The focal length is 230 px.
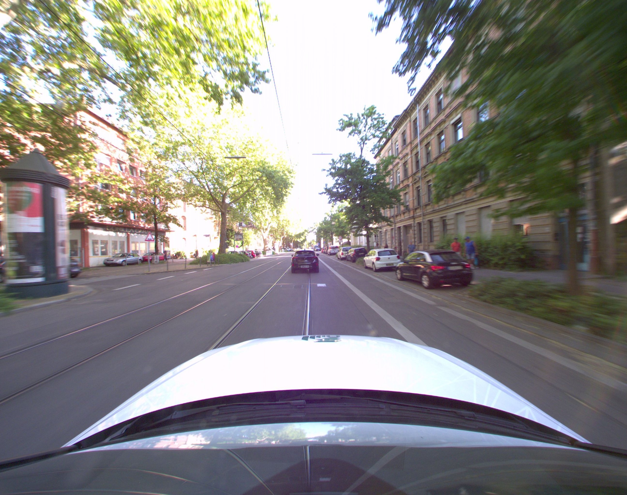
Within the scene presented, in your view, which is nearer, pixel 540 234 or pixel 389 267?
pixel 540 234

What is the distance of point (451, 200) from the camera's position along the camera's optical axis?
17.8 m

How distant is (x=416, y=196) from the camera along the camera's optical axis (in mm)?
23433

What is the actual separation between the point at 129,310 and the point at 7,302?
4051mm

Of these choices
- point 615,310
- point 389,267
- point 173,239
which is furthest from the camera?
point 173,239

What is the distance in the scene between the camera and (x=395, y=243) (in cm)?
2907

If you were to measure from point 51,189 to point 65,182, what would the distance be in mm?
514

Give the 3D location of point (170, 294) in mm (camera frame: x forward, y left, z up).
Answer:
(8493, 5351, -1716)

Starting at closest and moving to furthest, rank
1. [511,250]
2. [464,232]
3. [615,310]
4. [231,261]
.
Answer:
[615,310]
[511,250]
[464,232]
[231,261]

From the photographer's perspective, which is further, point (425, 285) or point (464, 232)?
point (464, 232)

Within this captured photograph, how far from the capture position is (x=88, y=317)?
5.72 m

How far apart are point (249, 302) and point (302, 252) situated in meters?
7.46

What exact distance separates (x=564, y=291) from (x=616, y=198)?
6.92m

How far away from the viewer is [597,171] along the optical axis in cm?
879

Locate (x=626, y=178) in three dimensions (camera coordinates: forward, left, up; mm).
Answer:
(8564, -11282, 2421)

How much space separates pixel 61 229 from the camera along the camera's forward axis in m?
8.75

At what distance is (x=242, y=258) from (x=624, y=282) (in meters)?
29.9

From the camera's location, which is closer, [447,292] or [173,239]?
[447,292]

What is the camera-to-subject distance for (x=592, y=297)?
445 centimetres

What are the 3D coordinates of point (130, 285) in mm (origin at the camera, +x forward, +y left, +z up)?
(11420, 9139, -1875)

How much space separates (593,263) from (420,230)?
47.7ft

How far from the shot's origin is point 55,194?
28.1ft

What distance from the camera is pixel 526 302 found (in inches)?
206
